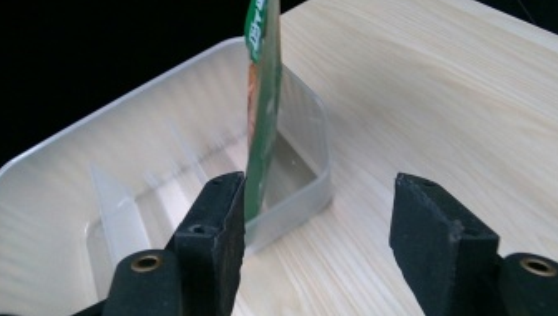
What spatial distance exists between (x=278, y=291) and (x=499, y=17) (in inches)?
14.23

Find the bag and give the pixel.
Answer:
[263,98]

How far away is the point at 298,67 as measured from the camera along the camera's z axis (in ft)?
1.37

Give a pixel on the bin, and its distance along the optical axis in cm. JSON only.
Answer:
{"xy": [57, 190], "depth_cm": 30.7}

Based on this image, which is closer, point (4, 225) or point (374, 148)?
point (4, 225)

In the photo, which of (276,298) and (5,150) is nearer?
(276,298)

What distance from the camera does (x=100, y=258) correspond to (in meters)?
0.32

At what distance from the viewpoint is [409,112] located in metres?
0.33

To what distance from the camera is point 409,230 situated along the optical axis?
3.55 inches

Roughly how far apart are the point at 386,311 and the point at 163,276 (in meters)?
0.21

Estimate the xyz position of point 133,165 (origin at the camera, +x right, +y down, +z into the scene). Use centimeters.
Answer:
(-13.3, 0.7, 33.2)

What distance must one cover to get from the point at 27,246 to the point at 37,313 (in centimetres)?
5.7

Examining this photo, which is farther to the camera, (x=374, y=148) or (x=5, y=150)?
(x=5, y=150)

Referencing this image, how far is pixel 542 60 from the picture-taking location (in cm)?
33.2

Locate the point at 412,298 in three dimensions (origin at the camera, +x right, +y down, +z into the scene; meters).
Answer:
(0.089, 0.094, 0.235)

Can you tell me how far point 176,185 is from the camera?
34.8 cm

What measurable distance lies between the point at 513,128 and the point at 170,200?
30.6cm

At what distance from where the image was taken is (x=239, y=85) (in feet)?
1.12

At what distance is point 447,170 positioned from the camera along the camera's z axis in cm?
28.6
